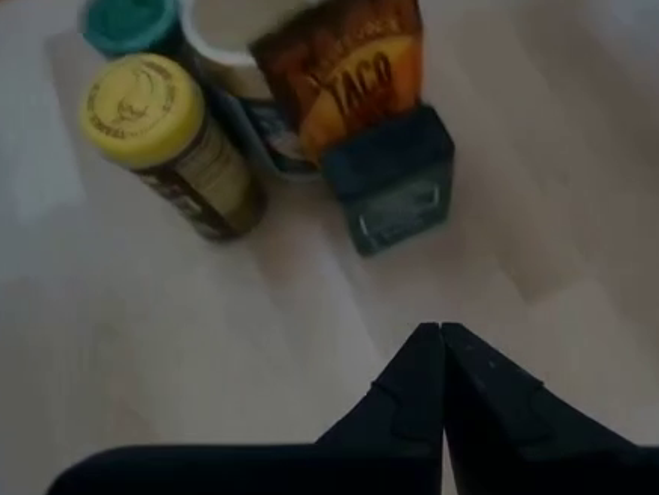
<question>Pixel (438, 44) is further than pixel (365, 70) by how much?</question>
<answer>99 millimetres</answer>
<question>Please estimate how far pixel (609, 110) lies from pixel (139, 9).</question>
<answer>272 millimetres</answer>
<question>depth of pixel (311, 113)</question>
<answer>235 millimetres</answer>
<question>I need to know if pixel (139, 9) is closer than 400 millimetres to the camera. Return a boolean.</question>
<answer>true</answer>
